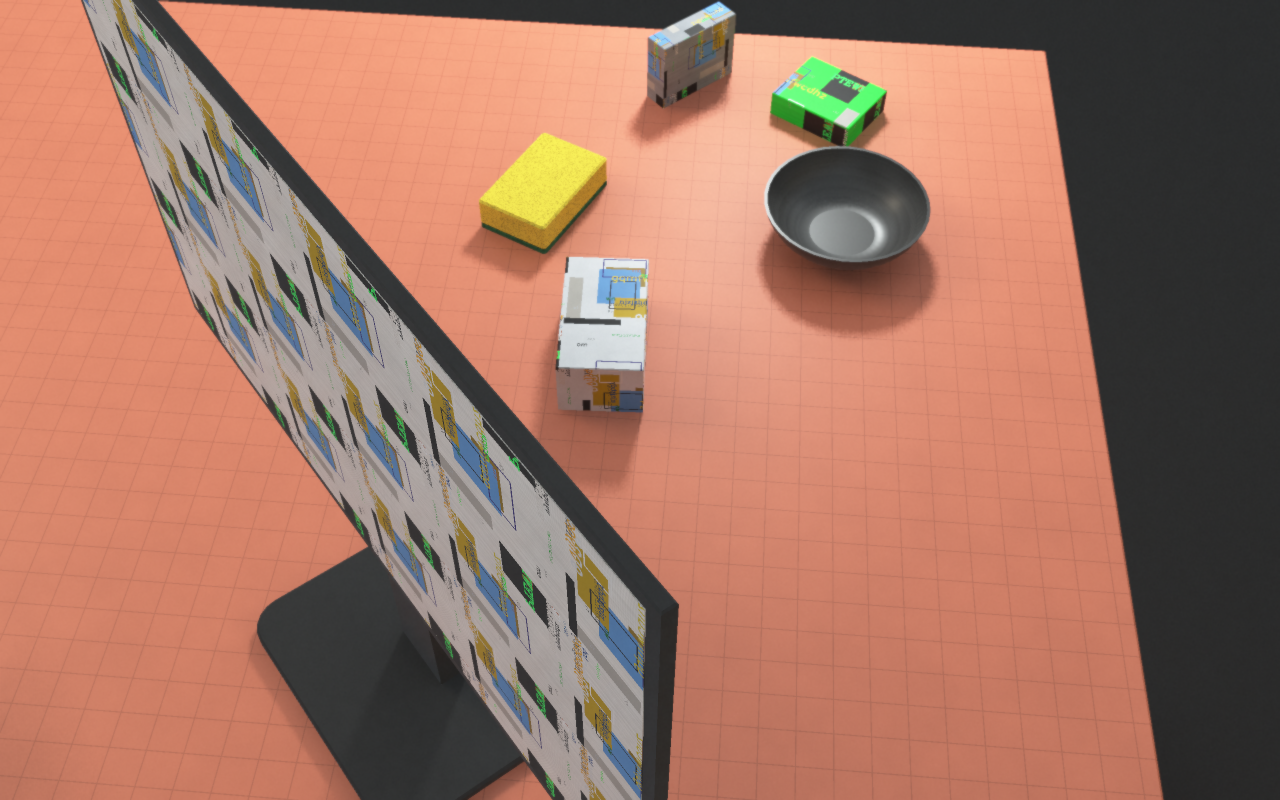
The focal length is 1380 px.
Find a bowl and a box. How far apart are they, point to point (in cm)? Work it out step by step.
Bowl: at (846, 207), depth ≈ 133.2 cm
Box: at (828, 102), depth ≈ 139.3 cm
Difference across the image ≈ 11.5 cm
Depth difference = 139.3 − 133.2 = 6.1 cm
Total distance = √(difference across the image² + depth difference²) = √(11.5² + 6.1²) = 13.0 cm
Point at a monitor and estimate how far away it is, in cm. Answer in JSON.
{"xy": [400, 480], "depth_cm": 74.0}
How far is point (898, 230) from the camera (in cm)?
130.3
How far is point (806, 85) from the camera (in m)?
1.409
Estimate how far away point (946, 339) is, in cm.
123.5
